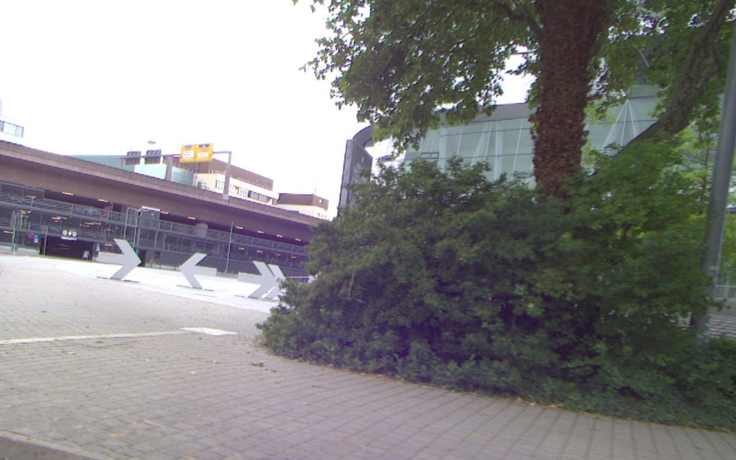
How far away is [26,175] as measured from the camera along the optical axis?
72314 mm

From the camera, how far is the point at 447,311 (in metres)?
10.5

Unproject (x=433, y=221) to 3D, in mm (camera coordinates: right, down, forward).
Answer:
(1042, -112, 10641)

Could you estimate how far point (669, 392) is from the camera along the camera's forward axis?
383 inches

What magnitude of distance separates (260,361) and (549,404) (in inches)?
158

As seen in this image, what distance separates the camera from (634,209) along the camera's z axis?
1064 cm

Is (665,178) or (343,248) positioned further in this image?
(343,248)

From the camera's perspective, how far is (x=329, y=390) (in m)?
7.24

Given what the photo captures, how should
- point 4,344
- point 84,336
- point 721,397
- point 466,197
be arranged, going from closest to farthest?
point 4,344, point 84,336, point 721,397, point 466,197

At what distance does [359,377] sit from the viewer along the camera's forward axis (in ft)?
28.6

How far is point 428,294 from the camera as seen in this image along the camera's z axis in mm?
9932

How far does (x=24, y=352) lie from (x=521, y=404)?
21.1 feet

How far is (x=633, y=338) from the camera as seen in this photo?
10.2 metres

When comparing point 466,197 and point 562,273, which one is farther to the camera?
point 466,197

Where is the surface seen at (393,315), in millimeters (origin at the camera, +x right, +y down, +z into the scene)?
(377, 1313, 10085)

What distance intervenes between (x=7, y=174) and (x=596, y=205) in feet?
249

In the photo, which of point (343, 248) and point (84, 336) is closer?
point (84, 336)

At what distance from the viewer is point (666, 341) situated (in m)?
10.4

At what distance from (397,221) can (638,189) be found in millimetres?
3785

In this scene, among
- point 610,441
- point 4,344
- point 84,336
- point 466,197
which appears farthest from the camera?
point 466,197

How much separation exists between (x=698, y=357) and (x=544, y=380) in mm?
2805

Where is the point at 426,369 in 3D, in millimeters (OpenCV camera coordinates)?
(834, 1958, 9253)

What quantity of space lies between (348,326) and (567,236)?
3630mm
